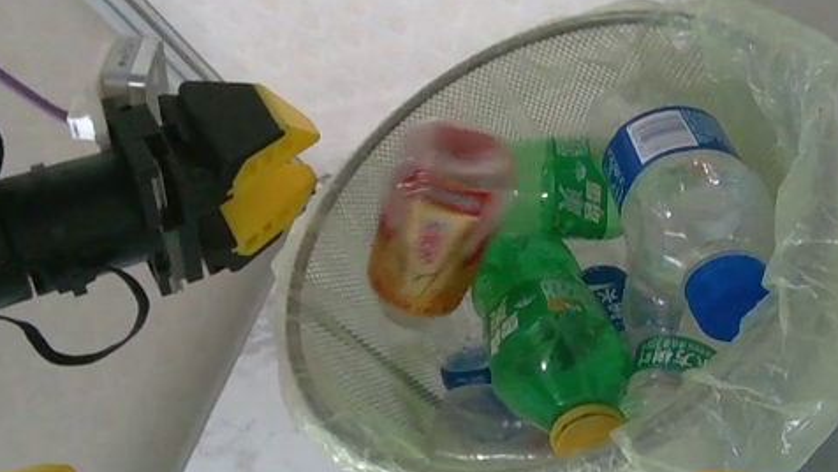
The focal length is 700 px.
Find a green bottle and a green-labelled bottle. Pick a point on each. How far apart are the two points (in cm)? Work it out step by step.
Green bottle: pixel (560, 356), depth ≈ 29.8 cm
Green-labelled bottle: pixel (564, 198), depth ≈ 38.5 cm
Gap in the image plane ≈ 7.7 cm
Depth gap = 38.5 - 29.8 = 8.7 cm
Distance = √(gap in the image plane² + depth gap²) = √(7.7² + 8.7²) = 11.6 cm
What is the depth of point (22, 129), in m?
0.736
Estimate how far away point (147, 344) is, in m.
0.840
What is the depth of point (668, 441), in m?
0.224
